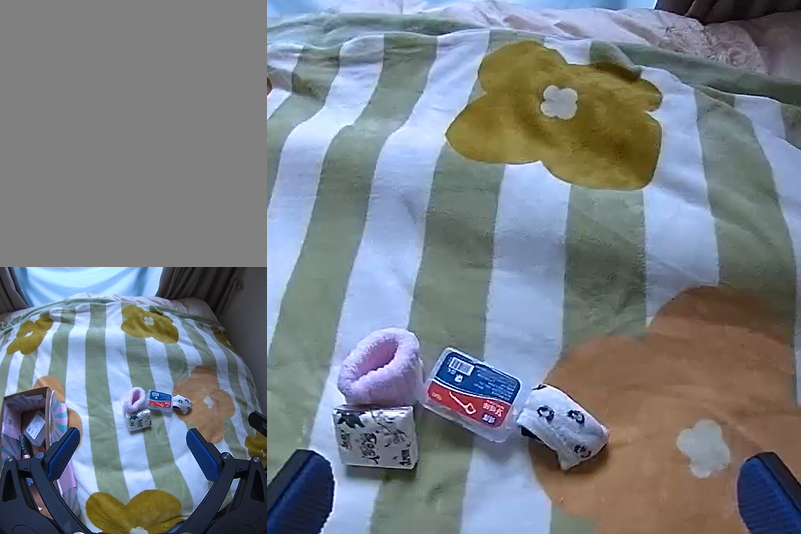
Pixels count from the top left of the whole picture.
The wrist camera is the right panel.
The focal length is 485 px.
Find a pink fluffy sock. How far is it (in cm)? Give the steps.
Position in the image: (378, 371)
Opposite edges: (339, 368), (423, 368)
Apparent size = 423 - 339 = 84 px
Actual size: about 6.6 cm
Depth = focal length * actual size / apparent size = 485 * 6.6 / 84 = 38.1 cm
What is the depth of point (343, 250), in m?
0.461
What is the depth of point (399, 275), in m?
0.445
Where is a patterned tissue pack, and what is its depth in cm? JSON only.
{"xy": [377, 437], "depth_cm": 34.6}
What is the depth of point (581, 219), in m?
0.434
